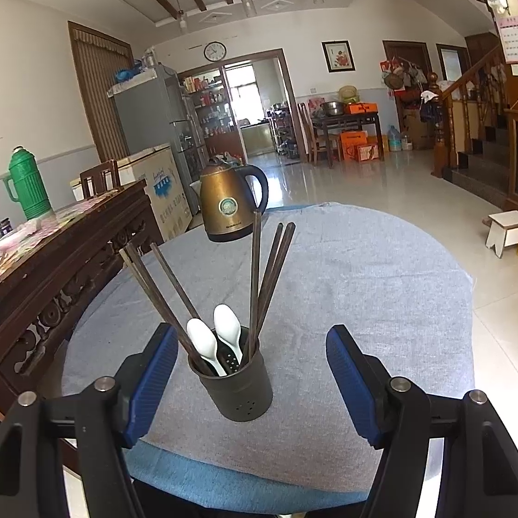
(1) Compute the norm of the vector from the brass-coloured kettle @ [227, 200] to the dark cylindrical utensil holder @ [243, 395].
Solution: 576mm
